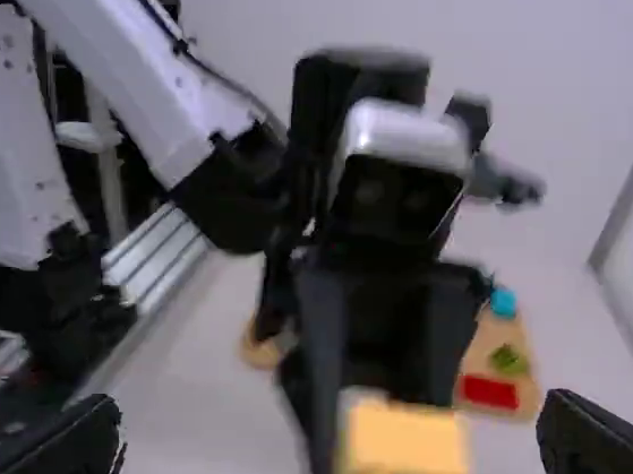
In this image, how far are the gripper's fingertips from the yellow block?
3.3 cm
